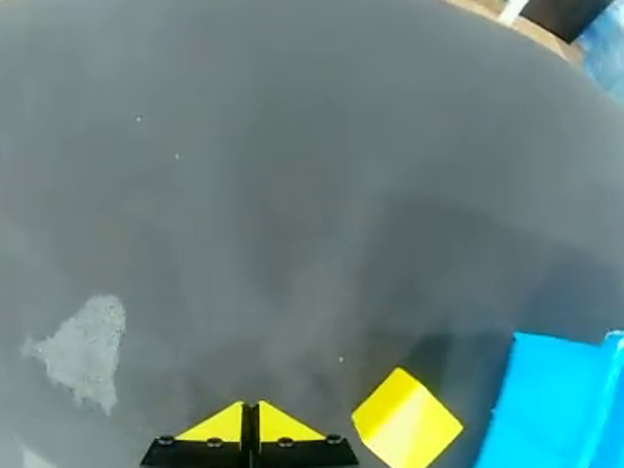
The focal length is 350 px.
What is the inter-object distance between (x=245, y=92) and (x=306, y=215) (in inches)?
2.61

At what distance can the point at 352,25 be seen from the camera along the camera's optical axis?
0.161 metres

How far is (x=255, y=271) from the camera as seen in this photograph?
5.53 inches

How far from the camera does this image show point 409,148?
0.150 meters

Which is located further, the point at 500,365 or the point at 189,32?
the point at 189,32

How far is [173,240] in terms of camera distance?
0.464 ft

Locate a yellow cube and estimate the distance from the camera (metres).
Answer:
[406,424], 0.104 metres

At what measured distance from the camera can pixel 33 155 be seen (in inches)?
5.81

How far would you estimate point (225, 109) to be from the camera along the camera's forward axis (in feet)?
0.496

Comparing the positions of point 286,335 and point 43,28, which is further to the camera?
point 43,28

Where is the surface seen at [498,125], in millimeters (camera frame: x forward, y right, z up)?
(155, 96, 58)

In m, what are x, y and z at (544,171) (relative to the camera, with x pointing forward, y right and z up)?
(0.152, 0.123, 0.037)

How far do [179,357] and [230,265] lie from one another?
0.046m

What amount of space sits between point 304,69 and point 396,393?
0.147 m

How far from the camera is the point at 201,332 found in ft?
0.446

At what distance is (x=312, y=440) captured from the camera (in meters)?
0.092

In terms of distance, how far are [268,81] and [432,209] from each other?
95 millimetres

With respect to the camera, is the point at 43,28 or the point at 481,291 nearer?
the point at 481,291
